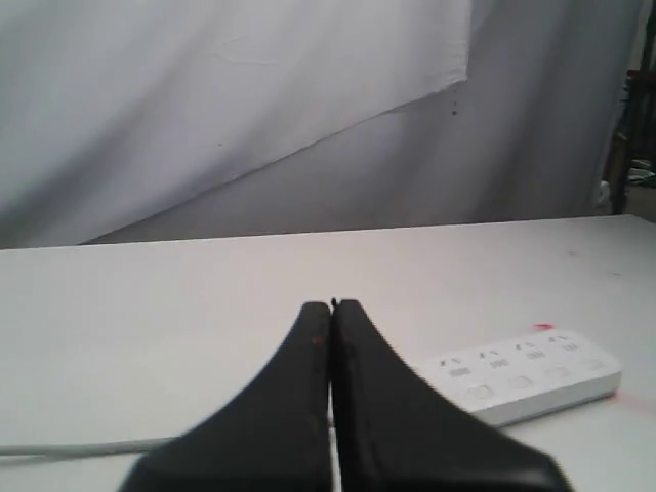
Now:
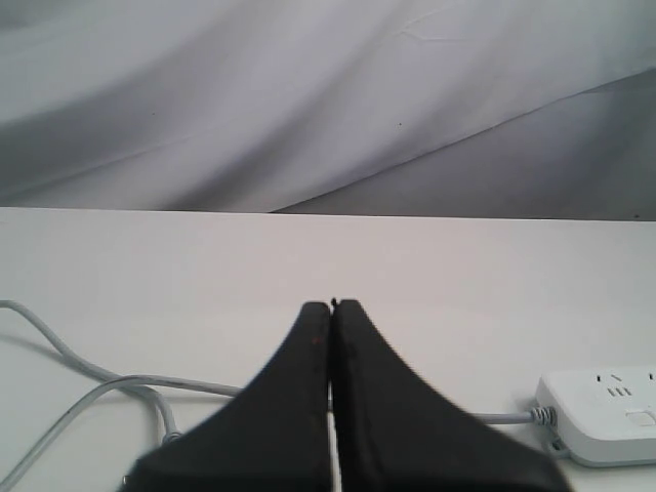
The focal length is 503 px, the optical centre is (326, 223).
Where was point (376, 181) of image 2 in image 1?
[201, 203]
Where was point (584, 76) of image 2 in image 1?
[382, 99]
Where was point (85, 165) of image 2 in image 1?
out of view
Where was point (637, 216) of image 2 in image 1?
[436, 220]
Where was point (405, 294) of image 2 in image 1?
[227, 315]
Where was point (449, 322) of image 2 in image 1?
[270, 337]
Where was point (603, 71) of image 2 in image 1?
[397, 94]
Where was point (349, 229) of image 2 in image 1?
[169, 254]
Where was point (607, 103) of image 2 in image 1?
[403, 122]
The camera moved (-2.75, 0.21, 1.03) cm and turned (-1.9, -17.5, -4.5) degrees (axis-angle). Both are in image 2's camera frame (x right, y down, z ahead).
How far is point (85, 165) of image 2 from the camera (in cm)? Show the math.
Same point in image 1: out of view, so can't triangulate
Depth by eye ≈ 82.8 cm
